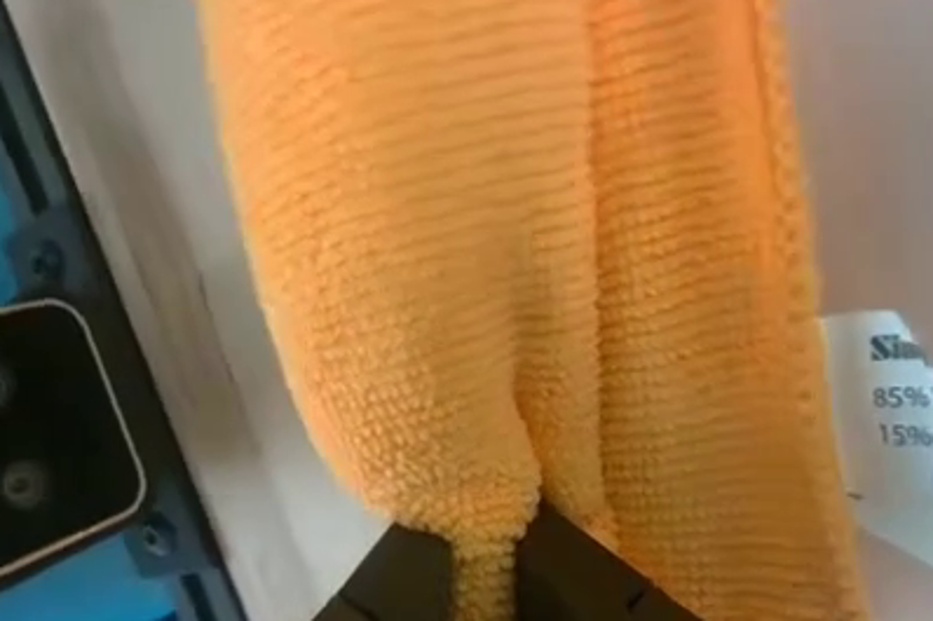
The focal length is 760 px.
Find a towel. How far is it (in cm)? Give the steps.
Location: (512, 507)
Opposite edges: (294, 400), (819, 324)
Span in the image = √((819 − 294)² + (400 − 324)²) = 530 px
Actual span ≈ 5.8 cm
Distance from the camera = focal length × actual span ÷ span in the image = 760 × 5.8 ÷ 530 = 8.3 cm
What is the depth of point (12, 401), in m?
0.119
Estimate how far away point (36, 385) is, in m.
0.122
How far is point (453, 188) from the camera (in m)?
0.084
